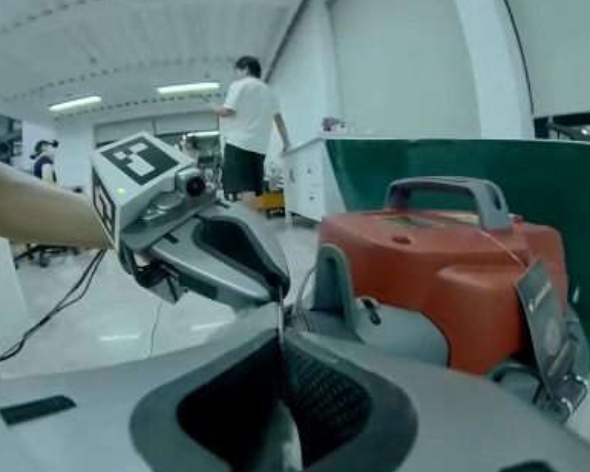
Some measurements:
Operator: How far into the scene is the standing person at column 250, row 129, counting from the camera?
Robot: Roughly 1.76 m.
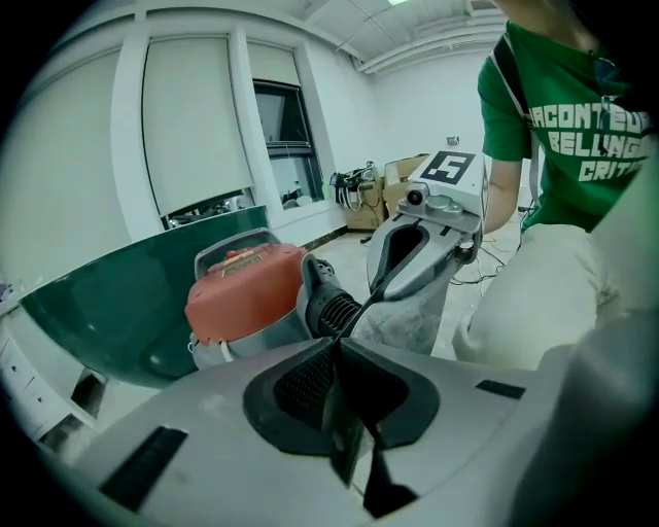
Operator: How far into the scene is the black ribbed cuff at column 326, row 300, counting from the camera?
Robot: Roughly 0.16 m.
